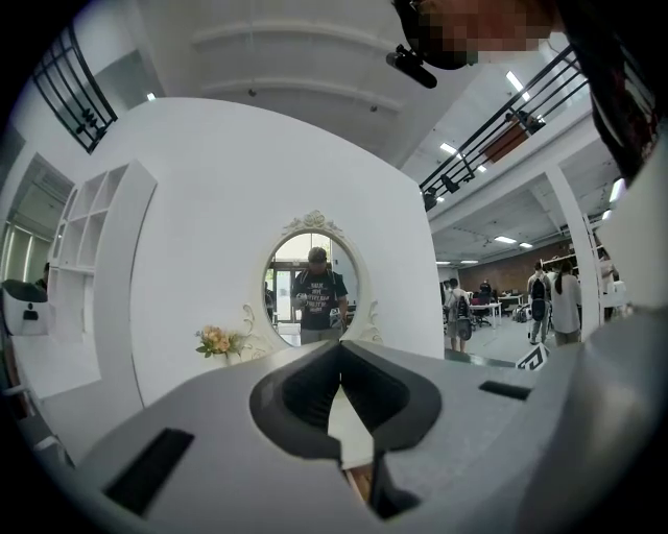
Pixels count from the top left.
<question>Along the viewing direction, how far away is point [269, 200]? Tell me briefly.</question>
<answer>Approximately 722 mm.</answer>
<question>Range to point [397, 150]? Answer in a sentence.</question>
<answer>It's about 4018 mm away.</answer>
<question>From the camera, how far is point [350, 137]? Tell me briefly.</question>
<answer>Maybe 4122 mm.</answer>
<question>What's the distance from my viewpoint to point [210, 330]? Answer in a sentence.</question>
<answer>Its depth is about 493 mm.</answer>
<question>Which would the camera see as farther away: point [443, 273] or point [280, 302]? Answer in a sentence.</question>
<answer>Point [443, 273] is further.</answer>
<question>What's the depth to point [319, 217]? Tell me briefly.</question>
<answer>Close to 743 mm.</answer>
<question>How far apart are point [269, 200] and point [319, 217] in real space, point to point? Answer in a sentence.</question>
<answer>I get 269 mm.</answer>
